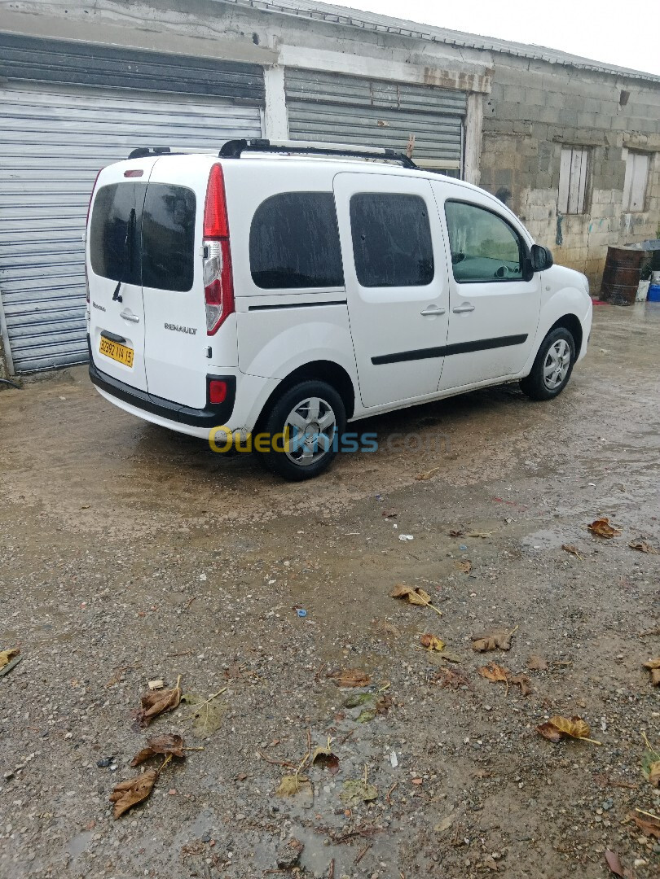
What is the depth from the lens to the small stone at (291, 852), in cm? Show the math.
Edge pixels: (292, 838), (292, 869)
Real size across the line of sight ≈ 9.1 cm
Size in pixels = 869 − 838 = 31 px
Focal length ≈ 670 px
Depth = focal length × real size / size in pixels = 670 × 9.1 / 31 = 196.7 cm
